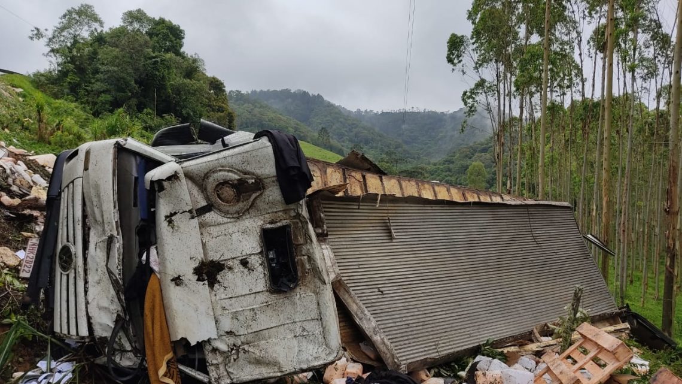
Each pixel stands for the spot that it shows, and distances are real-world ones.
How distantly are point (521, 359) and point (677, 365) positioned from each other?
112 inches

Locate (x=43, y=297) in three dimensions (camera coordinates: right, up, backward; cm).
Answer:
(-240, -85, -315)

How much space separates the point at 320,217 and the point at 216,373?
1905mm

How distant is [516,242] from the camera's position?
242 inches

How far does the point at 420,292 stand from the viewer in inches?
181

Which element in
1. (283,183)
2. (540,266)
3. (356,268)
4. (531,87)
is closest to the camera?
(283,183)

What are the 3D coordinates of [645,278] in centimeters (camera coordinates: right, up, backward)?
(1116, -318, -1434)

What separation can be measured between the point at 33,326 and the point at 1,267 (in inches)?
34.2

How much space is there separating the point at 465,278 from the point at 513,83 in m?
14.9

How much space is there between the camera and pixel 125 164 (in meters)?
2.54

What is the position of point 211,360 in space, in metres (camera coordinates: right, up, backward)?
(-0.80, -1.04, -2.41)

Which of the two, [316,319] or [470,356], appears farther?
[470,356]

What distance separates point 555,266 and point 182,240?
6104 mm

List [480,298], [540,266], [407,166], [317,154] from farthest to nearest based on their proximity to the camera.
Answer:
[407,166] → [317,154] → [540,266] → [480,298]

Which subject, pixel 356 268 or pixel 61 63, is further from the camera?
pixel 61 63

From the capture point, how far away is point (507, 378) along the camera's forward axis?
3.62 metres

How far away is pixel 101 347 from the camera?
2.55 meters

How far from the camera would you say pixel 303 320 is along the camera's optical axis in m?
2.54

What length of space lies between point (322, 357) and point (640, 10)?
1647 cm

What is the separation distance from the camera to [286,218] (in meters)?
2.59

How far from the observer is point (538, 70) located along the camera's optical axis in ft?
46.1

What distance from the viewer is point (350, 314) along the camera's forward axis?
12.6 feet

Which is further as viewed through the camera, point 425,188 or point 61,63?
point 61,63
